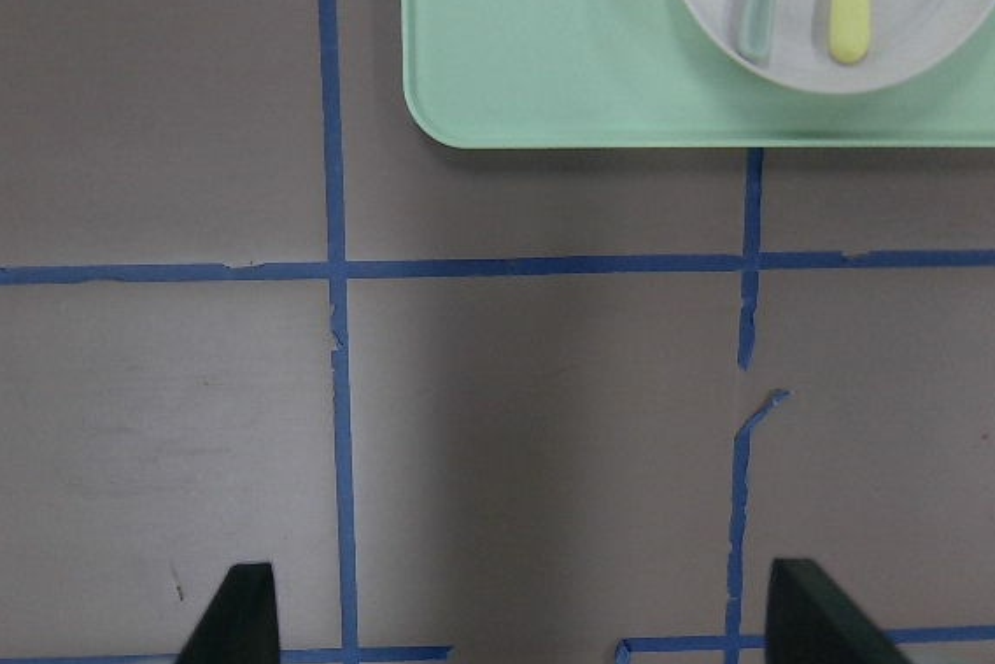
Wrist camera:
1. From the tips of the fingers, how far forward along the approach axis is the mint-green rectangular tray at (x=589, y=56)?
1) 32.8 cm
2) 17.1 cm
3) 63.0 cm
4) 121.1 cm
1) 32.8 cm
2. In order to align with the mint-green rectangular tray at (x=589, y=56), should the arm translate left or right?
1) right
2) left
1) right
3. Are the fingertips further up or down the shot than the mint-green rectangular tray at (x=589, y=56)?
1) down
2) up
1) down
